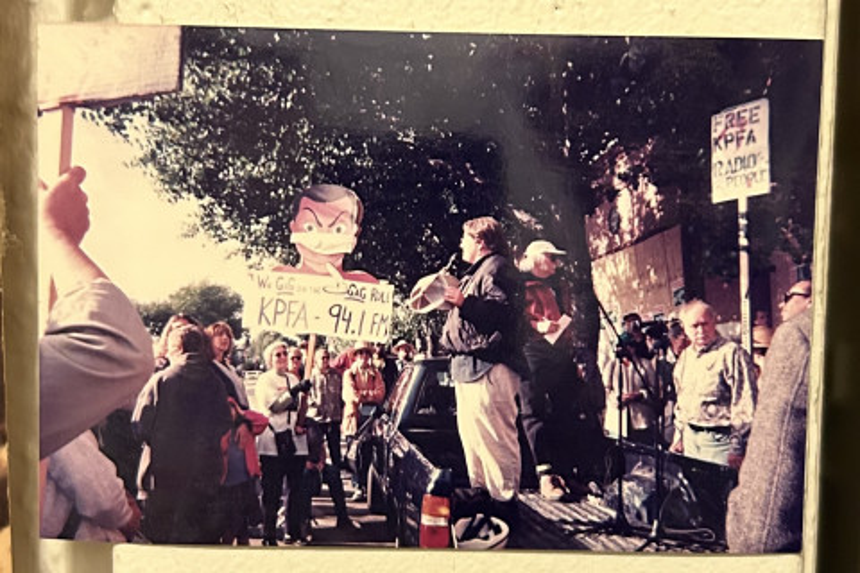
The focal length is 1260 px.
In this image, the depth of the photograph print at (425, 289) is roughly 0.25 m.
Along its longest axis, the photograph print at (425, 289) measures 0.15 m.
